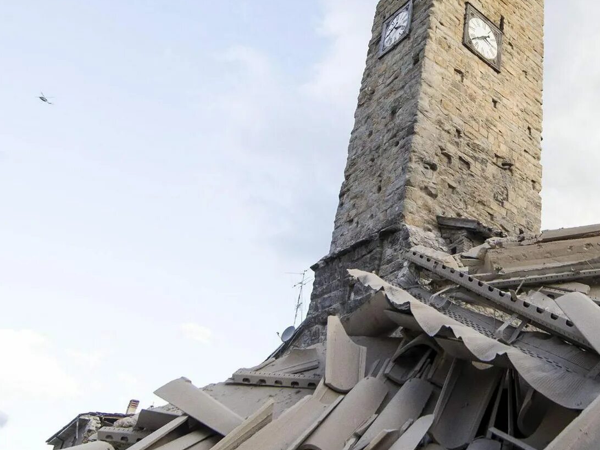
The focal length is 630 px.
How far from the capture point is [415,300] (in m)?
2.70

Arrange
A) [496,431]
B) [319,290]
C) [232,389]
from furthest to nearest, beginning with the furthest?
[319,290], [232,389], [496,431]

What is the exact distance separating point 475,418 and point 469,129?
6141 millimetres

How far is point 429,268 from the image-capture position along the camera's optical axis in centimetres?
329

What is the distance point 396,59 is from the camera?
8274 millimetres

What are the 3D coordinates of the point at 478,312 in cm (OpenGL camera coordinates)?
(86, -41, -287)

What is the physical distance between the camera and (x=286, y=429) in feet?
8.68

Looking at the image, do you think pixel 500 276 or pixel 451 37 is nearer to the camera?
pixel 500 276

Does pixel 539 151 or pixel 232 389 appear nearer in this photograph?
pixel 232 389

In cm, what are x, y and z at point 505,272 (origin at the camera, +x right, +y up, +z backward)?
(131, -30, -380)

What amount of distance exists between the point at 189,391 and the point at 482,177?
17.7 ft

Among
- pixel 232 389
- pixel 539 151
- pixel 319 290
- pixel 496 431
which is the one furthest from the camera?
pixel 539 151

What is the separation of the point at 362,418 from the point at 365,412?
0.11 feet

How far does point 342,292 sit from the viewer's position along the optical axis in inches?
262

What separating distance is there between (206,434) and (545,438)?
1.56 meters

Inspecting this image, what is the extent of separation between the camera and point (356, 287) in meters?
5.96

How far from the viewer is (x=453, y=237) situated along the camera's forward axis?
677 centimetres

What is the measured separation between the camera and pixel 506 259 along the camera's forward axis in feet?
12.8

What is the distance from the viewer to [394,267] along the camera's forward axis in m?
6.12

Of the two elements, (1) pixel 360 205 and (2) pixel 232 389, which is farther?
(1) pixel 360 205

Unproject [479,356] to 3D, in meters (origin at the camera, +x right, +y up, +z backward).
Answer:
(0.61, -0.44, -2.04)

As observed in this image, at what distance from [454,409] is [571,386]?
18.2 inches

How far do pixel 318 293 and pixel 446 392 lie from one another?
4815 millimetres
